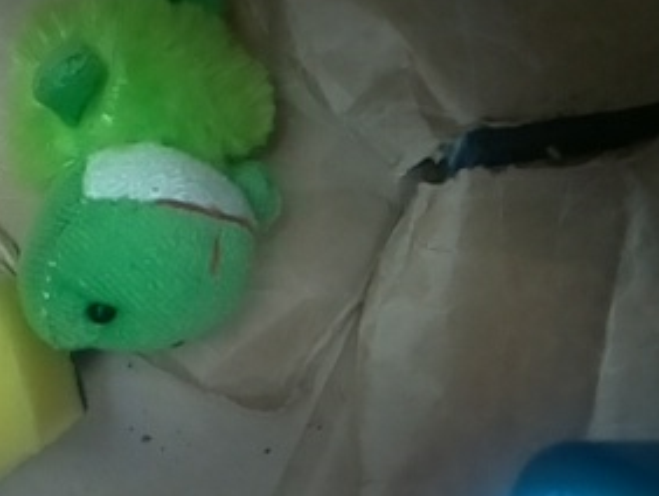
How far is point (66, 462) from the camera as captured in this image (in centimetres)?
13.4

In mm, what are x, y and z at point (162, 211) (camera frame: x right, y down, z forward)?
(-23, -5, 108)

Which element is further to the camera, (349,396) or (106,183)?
(349,396)

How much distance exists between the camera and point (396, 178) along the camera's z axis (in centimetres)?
14.8

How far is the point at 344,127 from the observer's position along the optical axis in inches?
5.80

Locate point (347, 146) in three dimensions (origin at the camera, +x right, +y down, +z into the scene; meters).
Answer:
(0.003, -0.019, 0.148)

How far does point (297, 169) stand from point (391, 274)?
26 millimetres

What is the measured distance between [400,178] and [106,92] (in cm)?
5.9

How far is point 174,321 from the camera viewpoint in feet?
0.374

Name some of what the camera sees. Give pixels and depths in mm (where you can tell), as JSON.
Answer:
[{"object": "green animal", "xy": [136, 178], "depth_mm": 108}, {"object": "brown paper bag", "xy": [583, 307]}]

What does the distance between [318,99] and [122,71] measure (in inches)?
1.75

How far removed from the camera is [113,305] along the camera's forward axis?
110 millimetres

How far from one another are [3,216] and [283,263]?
53 mm

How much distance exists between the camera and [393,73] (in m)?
0.140

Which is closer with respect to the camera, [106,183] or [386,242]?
[106,183]

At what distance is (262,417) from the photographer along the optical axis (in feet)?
0.477

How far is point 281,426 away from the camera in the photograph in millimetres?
146
